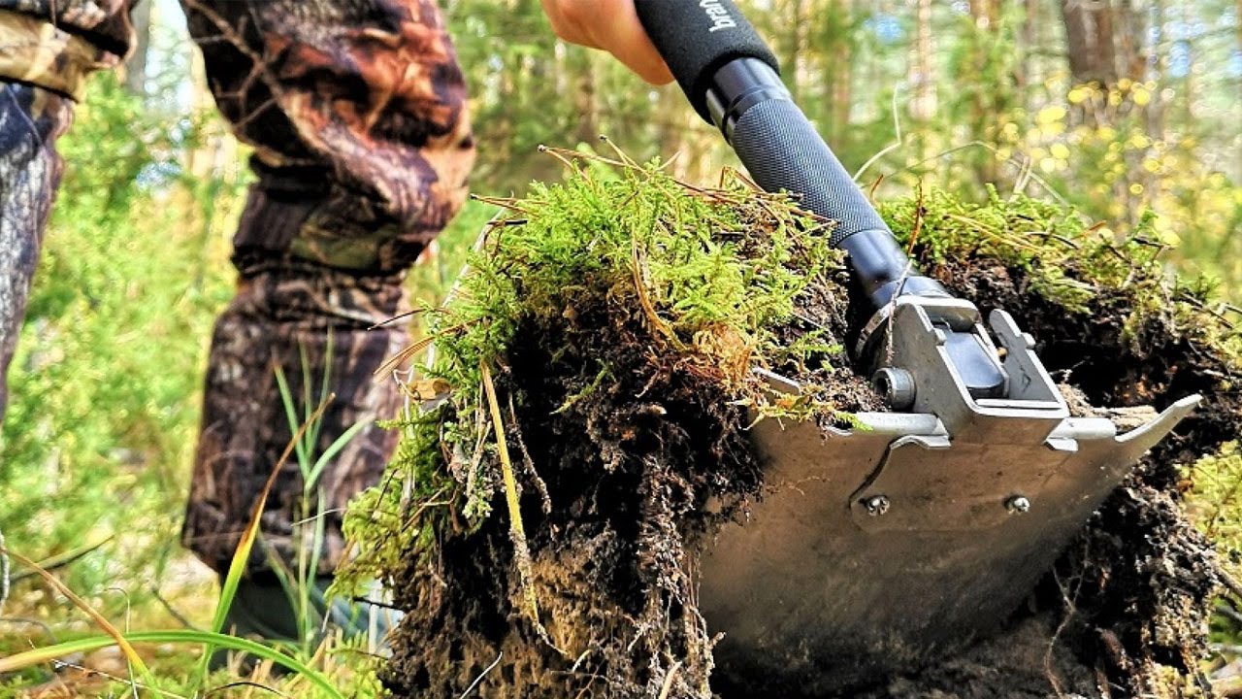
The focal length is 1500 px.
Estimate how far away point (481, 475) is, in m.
0.509
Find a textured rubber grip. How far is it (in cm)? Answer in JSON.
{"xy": [802, 167], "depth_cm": 61.4}
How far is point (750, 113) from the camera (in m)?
0.651
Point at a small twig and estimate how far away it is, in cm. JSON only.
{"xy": [61, 558], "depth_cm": 93.4}
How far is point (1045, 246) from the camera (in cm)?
63.7
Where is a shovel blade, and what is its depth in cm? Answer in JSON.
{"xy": [900, 541], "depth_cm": 55.9}
